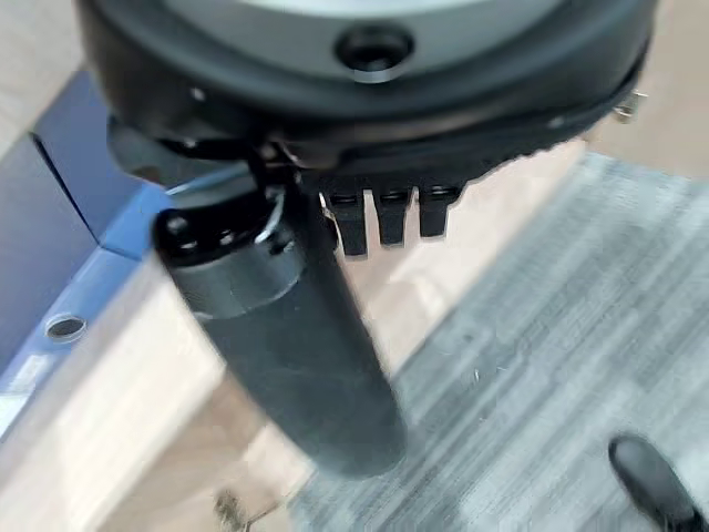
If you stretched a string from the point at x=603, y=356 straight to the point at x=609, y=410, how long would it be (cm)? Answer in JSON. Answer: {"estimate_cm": 9.1}
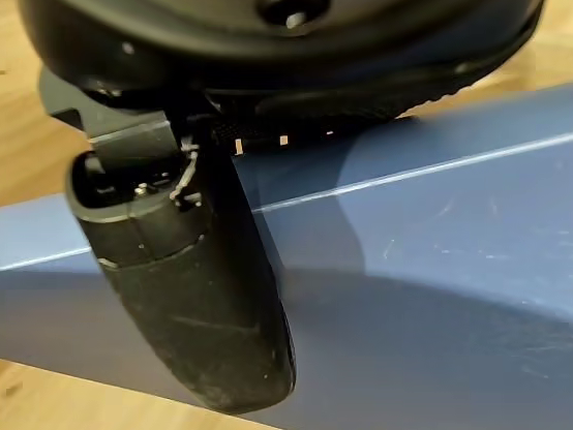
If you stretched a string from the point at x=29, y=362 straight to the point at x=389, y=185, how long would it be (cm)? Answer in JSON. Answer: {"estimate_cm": 15.2}
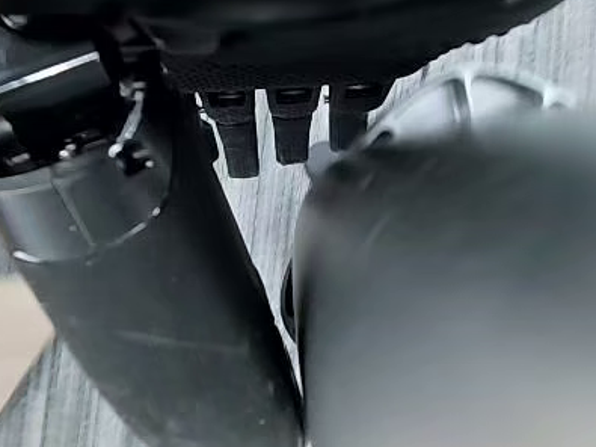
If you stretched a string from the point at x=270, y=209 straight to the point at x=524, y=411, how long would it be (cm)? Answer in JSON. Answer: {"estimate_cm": 54.4}
